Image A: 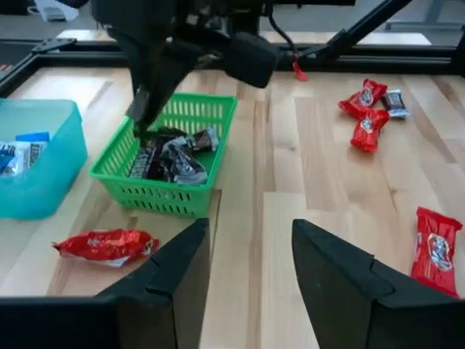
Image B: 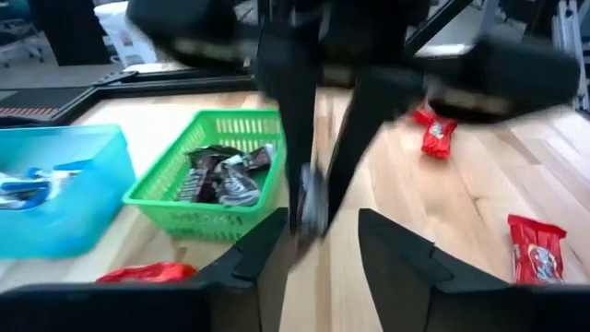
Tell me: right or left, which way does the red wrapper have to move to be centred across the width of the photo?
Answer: left
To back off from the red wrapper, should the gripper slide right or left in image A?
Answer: right
